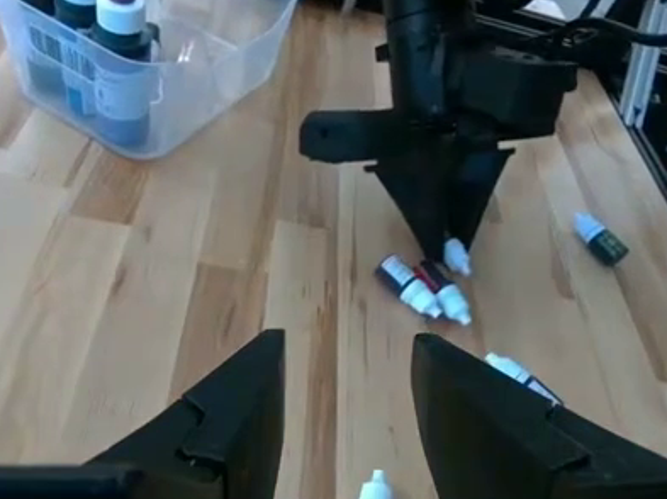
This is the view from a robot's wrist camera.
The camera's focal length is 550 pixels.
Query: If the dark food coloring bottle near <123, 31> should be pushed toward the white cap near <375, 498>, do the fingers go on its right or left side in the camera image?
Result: left
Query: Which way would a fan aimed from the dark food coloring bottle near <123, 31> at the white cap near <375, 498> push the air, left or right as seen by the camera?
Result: right
